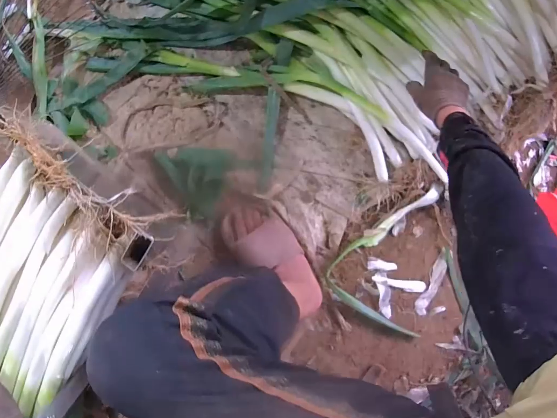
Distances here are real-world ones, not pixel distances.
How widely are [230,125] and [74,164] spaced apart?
33.0 centimetres

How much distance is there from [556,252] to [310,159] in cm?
48.5

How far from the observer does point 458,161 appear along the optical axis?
36.0 cm

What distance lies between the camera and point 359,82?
0.568 metres

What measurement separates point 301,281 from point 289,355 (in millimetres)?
207

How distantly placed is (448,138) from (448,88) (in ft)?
0.332

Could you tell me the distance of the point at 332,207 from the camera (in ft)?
2.127

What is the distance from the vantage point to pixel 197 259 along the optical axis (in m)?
0.632

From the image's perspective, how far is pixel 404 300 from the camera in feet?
2.252

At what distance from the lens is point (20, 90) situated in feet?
2.029

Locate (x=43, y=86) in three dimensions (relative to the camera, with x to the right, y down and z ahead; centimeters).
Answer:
(-51.5, -26.6, 54.9)

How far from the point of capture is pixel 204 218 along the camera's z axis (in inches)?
25.38

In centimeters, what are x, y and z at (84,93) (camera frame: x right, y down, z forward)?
(-41.7, -24.7, 58.6)

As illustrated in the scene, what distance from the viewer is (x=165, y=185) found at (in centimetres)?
63.9

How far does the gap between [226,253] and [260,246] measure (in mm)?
84

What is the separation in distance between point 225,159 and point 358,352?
519 millimetres

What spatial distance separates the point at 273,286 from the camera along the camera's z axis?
1.445ft

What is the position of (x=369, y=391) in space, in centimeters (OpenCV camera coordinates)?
(10.6, 21.5, 33.4)
